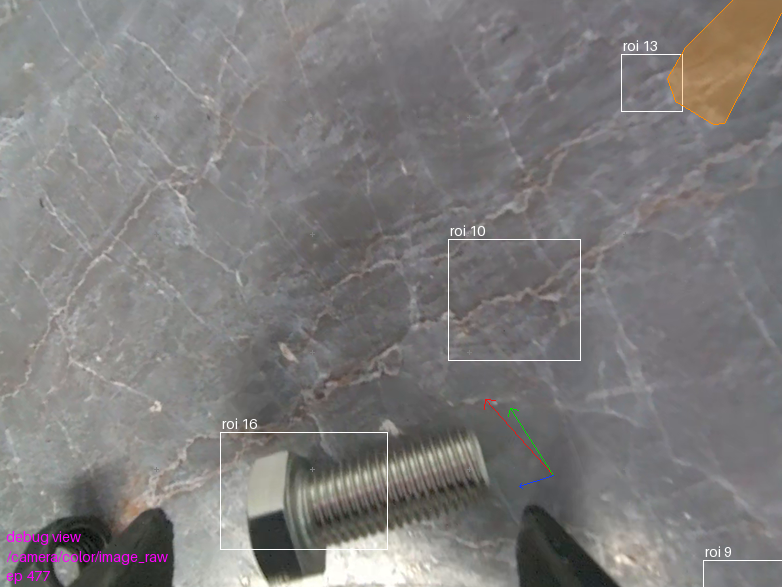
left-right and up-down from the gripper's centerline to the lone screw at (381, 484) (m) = right: 0.009, up: 0.005
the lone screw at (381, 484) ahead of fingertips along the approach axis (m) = 0.009
